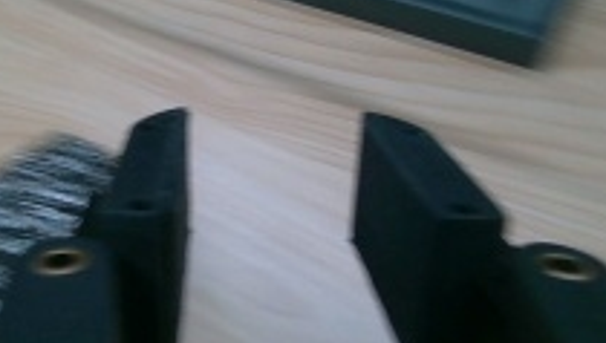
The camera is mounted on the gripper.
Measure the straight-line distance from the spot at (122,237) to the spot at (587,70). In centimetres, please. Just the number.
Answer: 18.7
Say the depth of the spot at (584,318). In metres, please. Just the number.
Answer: 0.065
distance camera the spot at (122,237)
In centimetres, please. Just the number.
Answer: 7.3
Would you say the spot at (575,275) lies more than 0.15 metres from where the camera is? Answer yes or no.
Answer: No
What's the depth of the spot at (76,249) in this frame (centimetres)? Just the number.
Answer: 7.1
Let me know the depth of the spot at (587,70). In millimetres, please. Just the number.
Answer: 216
